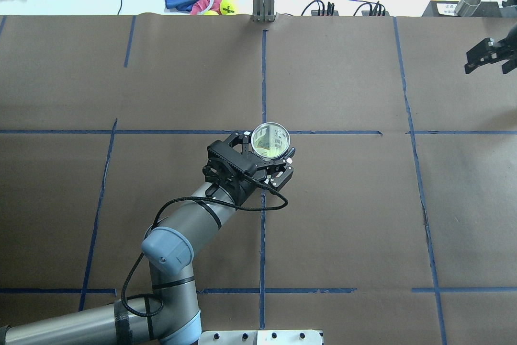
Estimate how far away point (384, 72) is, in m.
0.971
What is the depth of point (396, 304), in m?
0.749
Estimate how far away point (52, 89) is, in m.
0.936
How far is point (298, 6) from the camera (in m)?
1.192
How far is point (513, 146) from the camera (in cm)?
89.0
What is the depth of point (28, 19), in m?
1.028
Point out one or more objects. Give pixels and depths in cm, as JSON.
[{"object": "small metal cup", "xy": [464, 8], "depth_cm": 107.6}, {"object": "aluminium frame post", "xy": [263, 10], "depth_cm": 99.2}, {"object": "blue cloth", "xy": [184, 6], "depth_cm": 117.3}, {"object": "spare tennis ball on desk", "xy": [226, 7], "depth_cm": 112.0}, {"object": "pink cloth", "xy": [200, 5], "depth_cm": 116.1}]
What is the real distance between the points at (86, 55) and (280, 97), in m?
0.582
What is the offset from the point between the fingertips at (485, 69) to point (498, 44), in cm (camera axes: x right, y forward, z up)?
-3.9, -10.2, 1.5
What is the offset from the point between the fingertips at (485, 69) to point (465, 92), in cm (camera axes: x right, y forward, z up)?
7.1, 19.9, -0.5
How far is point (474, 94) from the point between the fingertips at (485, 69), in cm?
22.0
